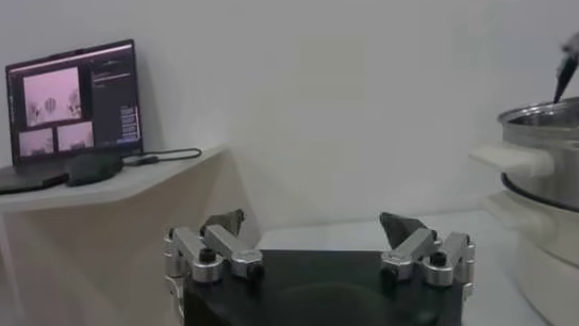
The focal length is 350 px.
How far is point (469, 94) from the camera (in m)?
0.664
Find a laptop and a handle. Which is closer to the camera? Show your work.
Laptop: pixel (71, 90), depth ≈ 81.5 cm
Handle: pixel (516, 160), depth ≈ 33.6 cm
Depths: 33.6 < 81.5
Closer to the camera: handle
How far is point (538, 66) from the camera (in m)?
0.634
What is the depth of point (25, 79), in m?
0.846
